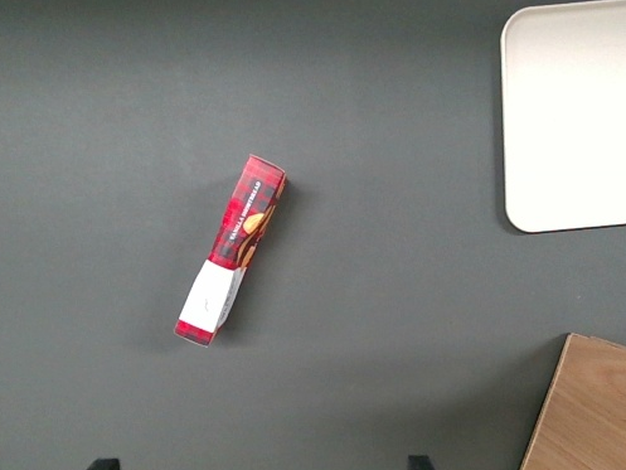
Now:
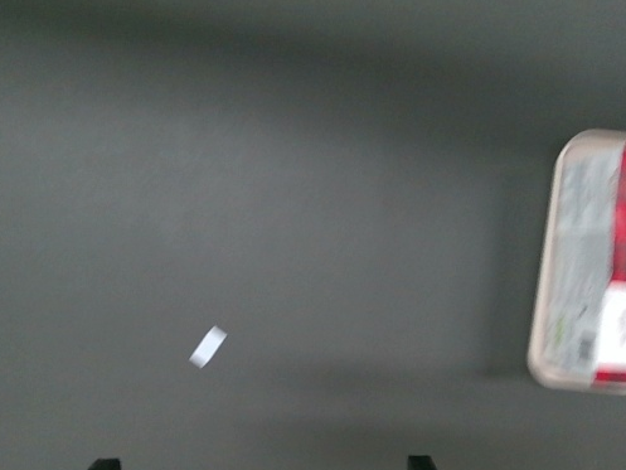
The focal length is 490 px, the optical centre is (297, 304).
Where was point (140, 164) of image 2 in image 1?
[150, 111]
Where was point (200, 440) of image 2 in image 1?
[243, 335]
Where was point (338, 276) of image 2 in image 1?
[332, 175]
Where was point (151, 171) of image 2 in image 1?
[161, 116]
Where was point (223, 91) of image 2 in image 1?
[207, 35]
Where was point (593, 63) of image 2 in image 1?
out of view
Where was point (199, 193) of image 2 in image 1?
[204, 127]
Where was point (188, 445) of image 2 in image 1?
[234, 341]
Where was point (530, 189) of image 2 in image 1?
[482, 70]
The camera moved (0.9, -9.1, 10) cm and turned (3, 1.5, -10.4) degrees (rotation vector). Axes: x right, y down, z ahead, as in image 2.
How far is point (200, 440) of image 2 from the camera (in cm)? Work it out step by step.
Match in image 1: (243, 335)
Lens distortion: small
Without the rotation = (243, 335) rotated by (-3, -1.5, 10.4) degrees = (223, 349)
Shift in y = 349 - 440 = -91 px
Pixels from centre = 349 - 304 = 45 px
Depth = (focal length × move down - pixels from centre × move ahead) / shift = (490 × (-9.1) - 45 × 10) / (-91) = (-4459 - 450) / (-91) = -4909 / (-91) = 53.9 cm
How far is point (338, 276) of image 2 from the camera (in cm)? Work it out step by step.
Match in image 1: (332, 175)
Lens distortion: small
Without the rotation = (332, 175) rotated by (-3, -1.5, 10.4) degrees = (339, 209)
Shift in y = 209 - 276 = -67 px
Pixels from centre = 209 - 304 = -95 px
Depth = (focal length × move down - pixels from centre × move ahead) / shift = (490 × (-9.1) - (-95) × 10) / (-67) = (-4459 - (-950)) / (-67) = -3509 / (-67) = 52.4 cm
